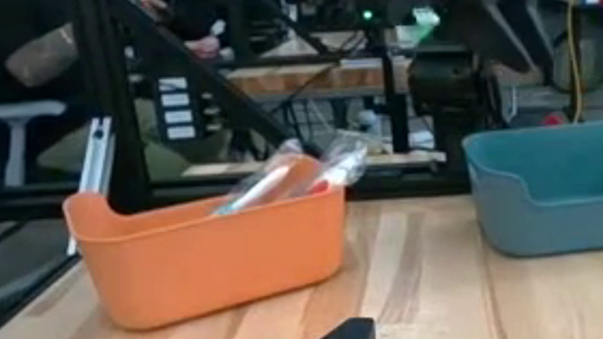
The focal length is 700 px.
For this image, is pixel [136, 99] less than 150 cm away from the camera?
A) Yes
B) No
A)

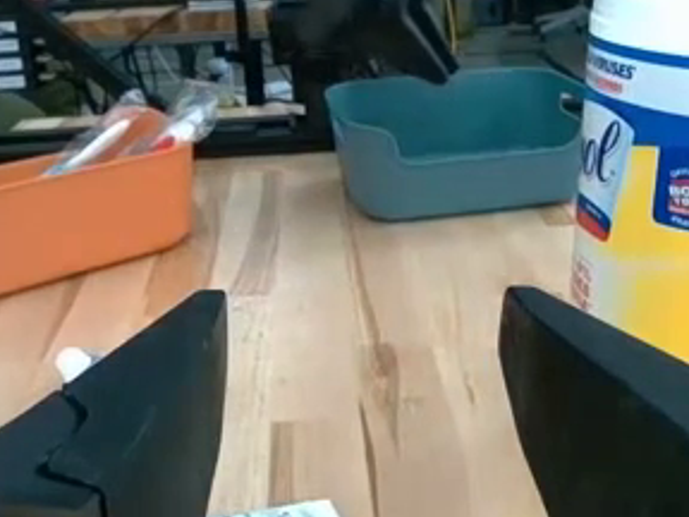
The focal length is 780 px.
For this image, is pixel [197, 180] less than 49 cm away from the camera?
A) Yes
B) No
B)

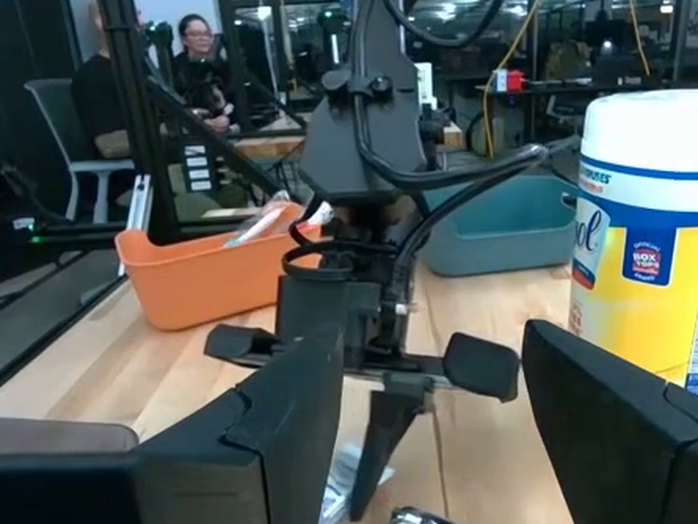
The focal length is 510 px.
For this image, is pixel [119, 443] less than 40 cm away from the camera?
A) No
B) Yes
B)

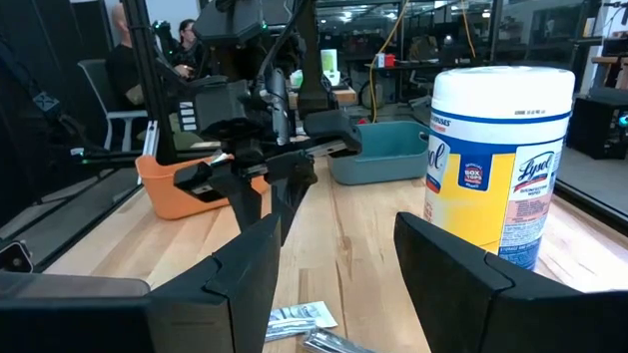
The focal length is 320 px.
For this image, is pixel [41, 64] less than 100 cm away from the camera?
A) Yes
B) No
B)

